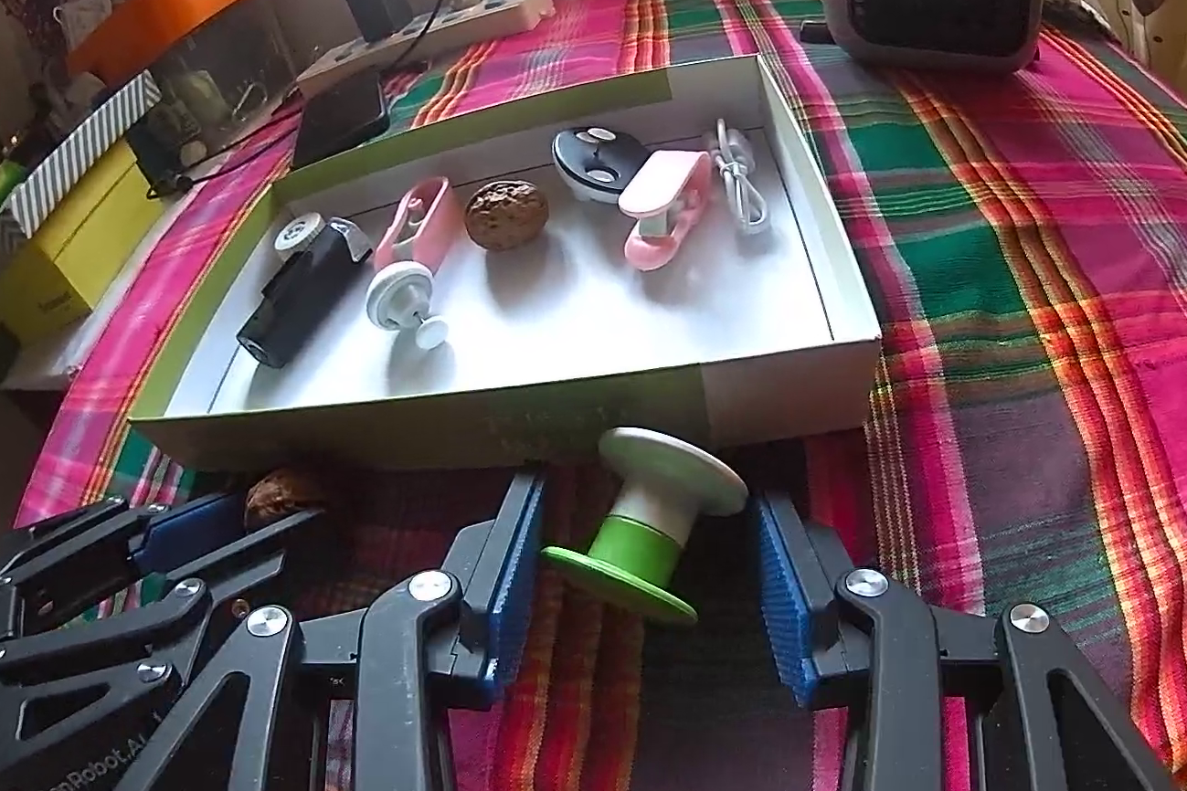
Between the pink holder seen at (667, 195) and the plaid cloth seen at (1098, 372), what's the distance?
140mm
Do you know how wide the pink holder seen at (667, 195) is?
25mm
